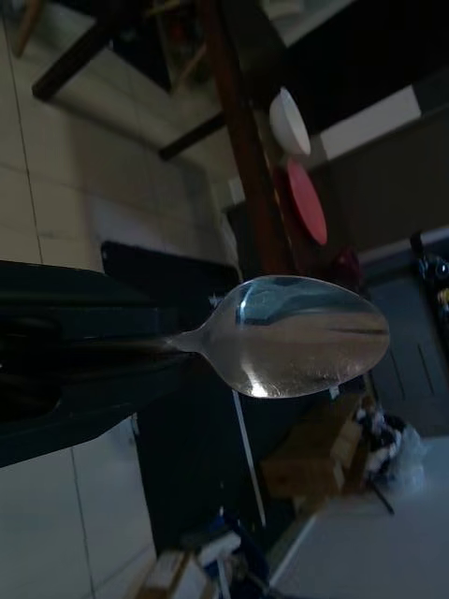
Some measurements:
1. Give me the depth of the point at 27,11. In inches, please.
40.0 in
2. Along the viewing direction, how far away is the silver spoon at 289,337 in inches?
4.6 in
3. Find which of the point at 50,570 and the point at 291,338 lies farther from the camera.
the point at 50,570
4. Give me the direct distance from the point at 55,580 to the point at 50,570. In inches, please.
1.0 in
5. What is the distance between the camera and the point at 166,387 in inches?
3.5 in
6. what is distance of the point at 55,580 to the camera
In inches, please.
32.1 in
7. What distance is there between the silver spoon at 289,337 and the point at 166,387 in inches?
1.8 in
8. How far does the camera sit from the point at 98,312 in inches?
2.8 in
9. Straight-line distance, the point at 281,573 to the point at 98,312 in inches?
62.7 in
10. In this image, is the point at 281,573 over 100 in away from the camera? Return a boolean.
false
